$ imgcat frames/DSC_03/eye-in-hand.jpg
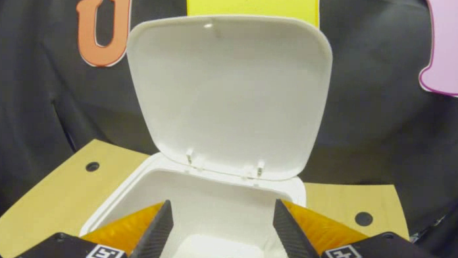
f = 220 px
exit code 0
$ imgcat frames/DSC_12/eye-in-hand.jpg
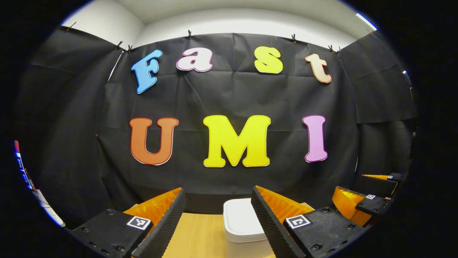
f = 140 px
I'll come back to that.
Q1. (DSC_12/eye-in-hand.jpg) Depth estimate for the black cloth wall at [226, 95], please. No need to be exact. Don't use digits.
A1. sixty-six centimetres

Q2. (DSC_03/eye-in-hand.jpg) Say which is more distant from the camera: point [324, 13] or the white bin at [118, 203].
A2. point [324, 13]

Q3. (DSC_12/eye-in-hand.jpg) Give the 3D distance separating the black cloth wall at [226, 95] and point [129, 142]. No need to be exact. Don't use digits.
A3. sixty centimetres

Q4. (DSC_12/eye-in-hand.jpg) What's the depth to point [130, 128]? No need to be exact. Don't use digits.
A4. sixty-one centimetres

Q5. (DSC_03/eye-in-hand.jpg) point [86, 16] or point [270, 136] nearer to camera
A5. point [270, 136]

